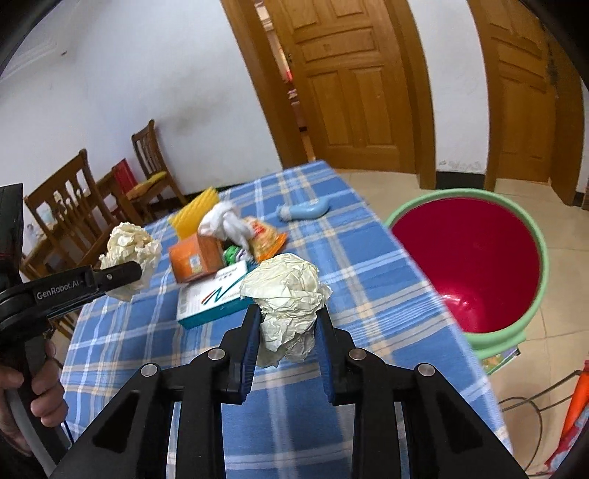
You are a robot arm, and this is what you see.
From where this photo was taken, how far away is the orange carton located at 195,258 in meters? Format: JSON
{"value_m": 0.22}
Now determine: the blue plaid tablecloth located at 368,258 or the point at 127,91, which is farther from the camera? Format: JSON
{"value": "point at 127,91"}
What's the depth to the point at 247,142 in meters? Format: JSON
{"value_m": 1.40}
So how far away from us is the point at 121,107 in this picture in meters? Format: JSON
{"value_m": 1.33}
